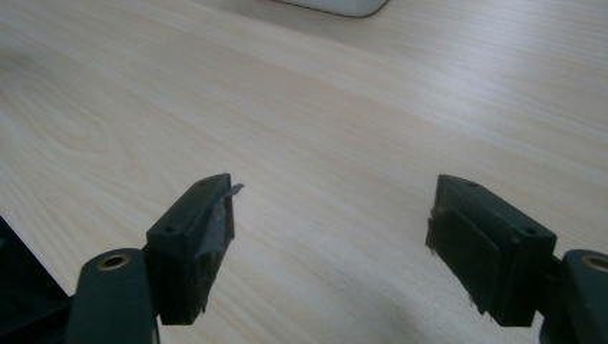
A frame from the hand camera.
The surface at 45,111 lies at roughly 23.6 cm from the camera.
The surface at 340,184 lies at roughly 17.1 cm from the camera.
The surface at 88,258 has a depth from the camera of 15.8 cm.
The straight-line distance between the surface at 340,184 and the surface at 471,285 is 9.8 cm.
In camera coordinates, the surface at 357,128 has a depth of 19.5 cm.
